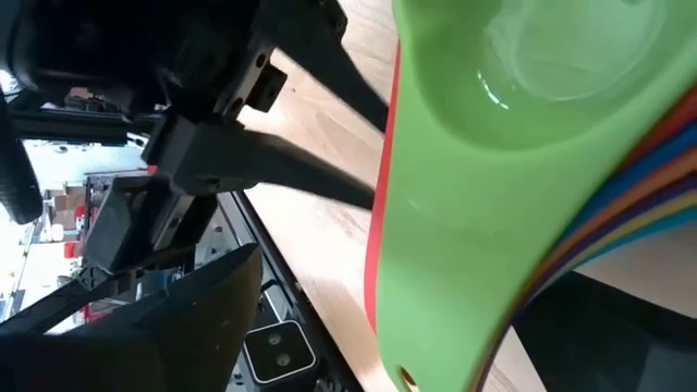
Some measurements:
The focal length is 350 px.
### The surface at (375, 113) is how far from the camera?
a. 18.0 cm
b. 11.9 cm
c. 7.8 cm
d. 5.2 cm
b.

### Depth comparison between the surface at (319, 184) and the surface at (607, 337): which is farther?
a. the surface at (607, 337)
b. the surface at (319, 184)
b.

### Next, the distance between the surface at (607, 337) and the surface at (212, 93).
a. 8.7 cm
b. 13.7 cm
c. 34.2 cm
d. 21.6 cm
b.

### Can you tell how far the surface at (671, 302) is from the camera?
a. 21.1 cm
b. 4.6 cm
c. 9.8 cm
c.

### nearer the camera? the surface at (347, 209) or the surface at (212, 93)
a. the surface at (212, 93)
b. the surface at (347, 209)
a.

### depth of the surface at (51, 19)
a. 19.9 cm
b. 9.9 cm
b.

